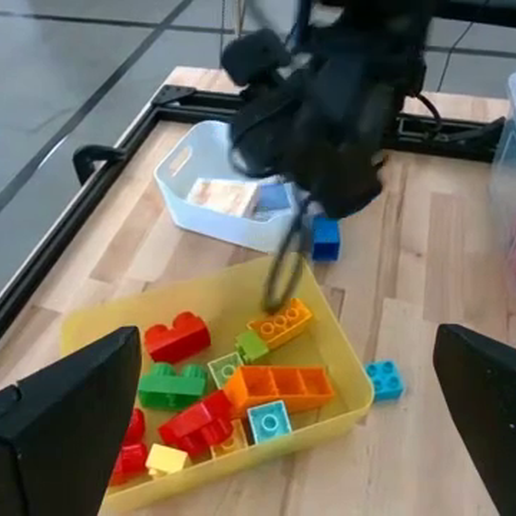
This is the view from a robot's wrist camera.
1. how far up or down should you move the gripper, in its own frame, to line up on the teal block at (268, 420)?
Move 21.1 cm down.
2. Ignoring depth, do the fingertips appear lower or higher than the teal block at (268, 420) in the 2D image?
The fingertips are higher in the 2D image.
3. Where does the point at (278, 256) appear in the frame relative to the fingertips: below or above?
In the frame, the point at (278, 256) is above the fingertips.
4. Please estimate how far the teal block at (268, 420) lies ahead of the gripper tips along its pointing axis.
23.4 cm in the pointing direction.
